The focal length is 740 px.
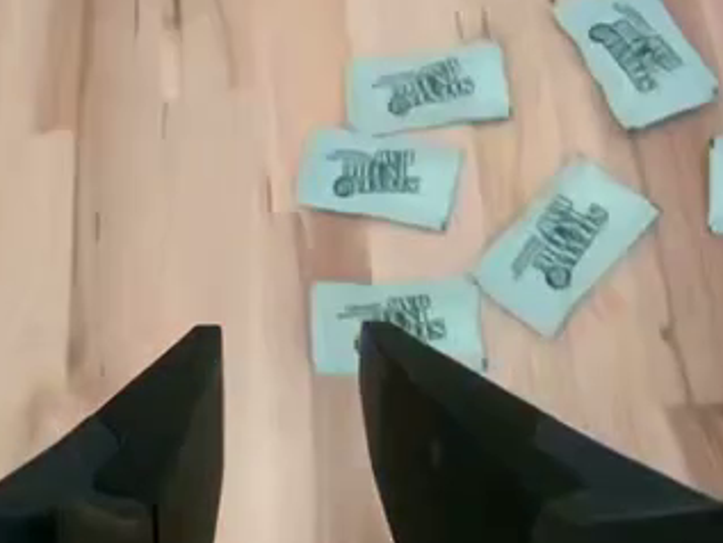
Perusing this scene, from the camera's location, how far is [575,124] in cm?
29.1

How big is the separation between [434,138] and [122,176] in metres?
0.136

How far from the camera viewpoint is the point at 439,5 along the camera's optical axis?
0.312 meters

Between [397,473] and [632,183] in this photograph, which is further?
[632,183]

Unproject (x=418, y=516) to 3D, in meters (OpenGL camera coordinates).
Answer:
(0.006, -0.028, -0.087)

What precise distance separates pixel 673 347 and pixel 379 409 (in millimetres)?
196

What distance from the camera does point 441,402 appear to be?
82 millimetres

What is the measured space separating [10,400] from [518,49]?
25.5 cm

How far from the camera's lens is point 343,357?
0.282 meters

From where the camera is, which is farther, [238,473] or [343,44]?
[343,44]

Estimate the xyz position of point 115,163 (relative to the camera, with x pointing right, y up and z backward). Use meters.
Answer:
(-0.110, 0.048, -0.317)

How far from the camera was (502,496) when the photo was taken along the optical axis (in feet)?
0.224

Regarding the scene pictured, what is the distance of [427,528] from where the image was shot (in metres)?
0.084

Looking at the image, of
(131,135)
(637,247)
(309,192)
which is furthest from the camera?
(131,135)

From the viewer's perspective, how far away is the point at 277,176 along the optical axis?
11.96 inches

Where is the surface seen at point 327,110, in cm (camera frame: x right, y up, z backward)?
(-1.5, 6.7, -30.8)

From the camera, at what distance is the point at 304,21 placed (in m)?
0.320

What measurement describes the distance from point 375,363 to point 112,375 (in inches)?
8.71

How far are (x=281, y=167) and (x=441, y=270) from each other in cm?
7.8

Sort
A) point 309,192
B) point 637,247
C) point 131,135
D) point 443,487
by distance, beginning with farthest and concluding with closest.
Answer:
point 131,135, point 309,192, point 637,247, point 443,487

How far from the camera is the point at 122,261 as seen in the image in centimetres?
30.5

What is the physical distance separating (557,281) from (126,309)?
6.60 inches

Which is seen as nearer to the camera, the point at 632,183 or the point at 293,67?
the point at 632,183
